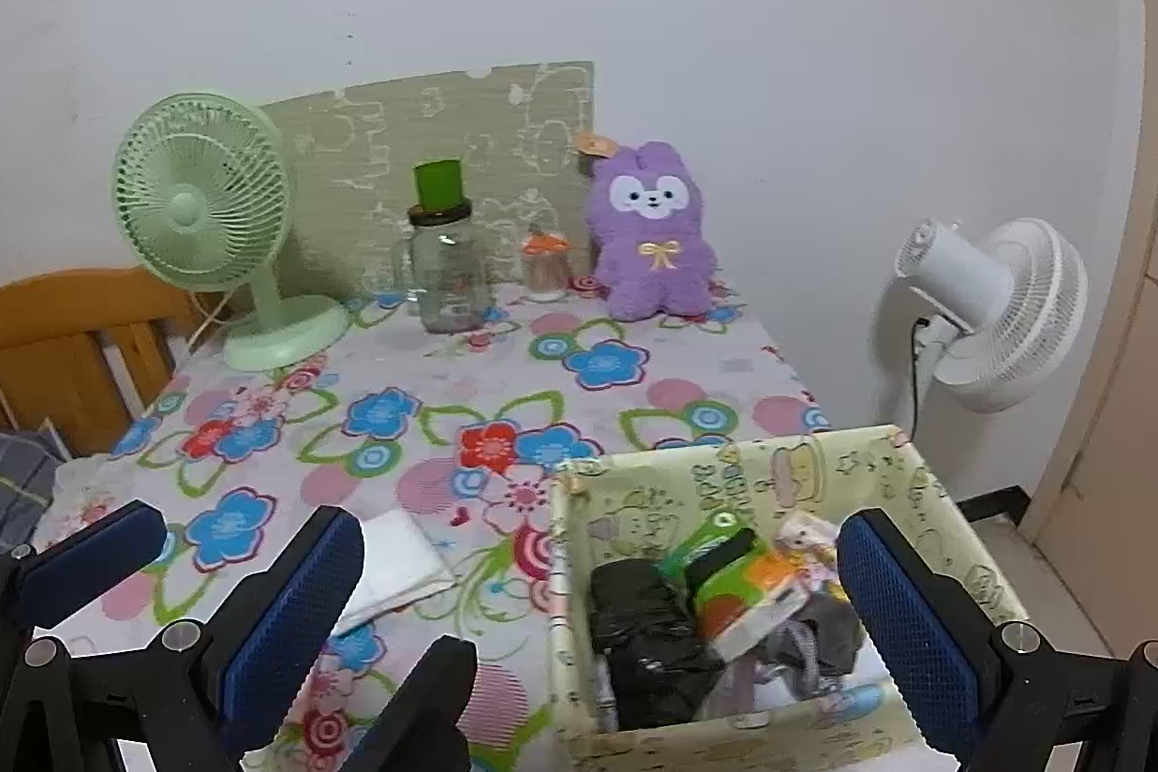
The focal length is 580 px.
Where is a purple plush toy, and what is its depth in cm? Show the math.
Position in the image: (658, 262)
Opposite edges: (596, 240), (701, 224)
Size in the image = sqrt((701 - 596)^2 + (240 - 224)^2) = 106 px
Actual size: about 12.1 cm
Depth = focal length * actual size / size in the image = 580 * 12.1 / 106 = 66.2 cm
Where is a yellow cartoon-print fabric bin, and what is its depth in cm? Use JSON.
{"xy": [637, 503], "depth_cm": 29.6}
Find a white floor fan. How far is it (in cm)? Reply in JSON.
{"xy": [1006, 296], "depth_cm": 62.0}
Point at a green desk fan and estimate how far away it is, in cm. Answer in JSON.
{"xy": [200, 165], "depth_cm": 42.8}
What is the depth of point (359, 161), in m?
0.666
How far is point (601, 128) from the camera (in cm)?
68.3
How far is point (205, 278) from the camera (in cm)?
49.7
